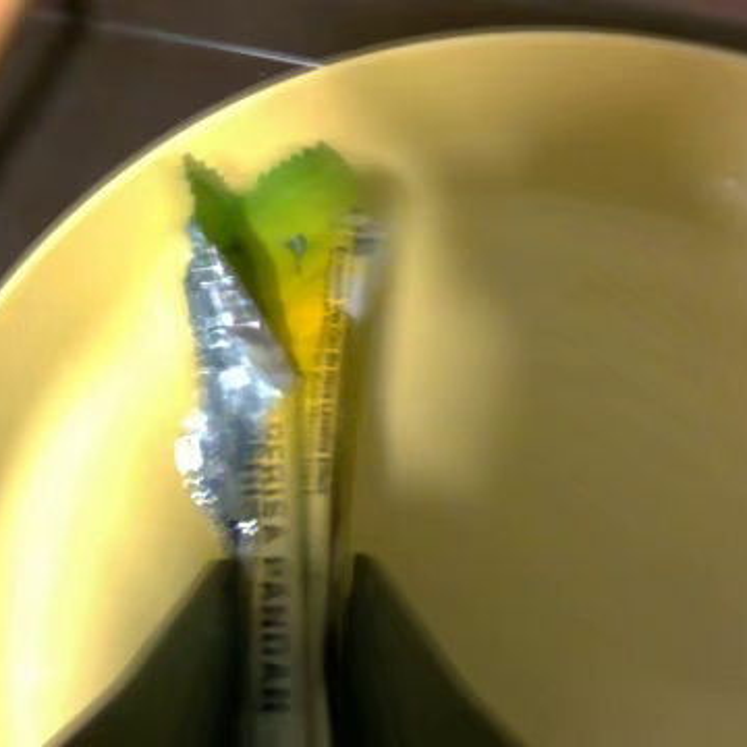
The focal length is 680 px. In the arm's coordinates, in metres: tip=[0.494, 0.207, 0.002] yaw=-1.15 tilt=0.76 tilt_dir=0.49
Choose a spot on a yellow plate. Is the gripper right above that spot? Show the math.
Yellow plate: pixel (656, 486)
Where the gripper would land: (283, 617)
Gap right in the image ≈ 0.057 m
Gap up in the image ≈ 0.019 m
Image right, in the arm's axes = (cos(yaw), sin(yaw)) = (cos(-1.15), sin(-1.15)) = (0.408, -0.913)
Image up, in the arm's axes = (-sin(yaw), cos(yaw)) = (0.913, 0.408)
Move = gap right × image right + gap up × image up = 0.057 × (0.408, -0.913) + 0.019 × (0.913, 0.408) = (0.041, -0.044) m
Target = tip + move = (0.494, 0.207) + (0.041, -0.044) = (0.535, 0.163) m
Distance to move = √(0.041² + (-0.044)²) = 0.060 m
Lined up (within 0.02 m)? 0.060 ≥ 0.02, so no
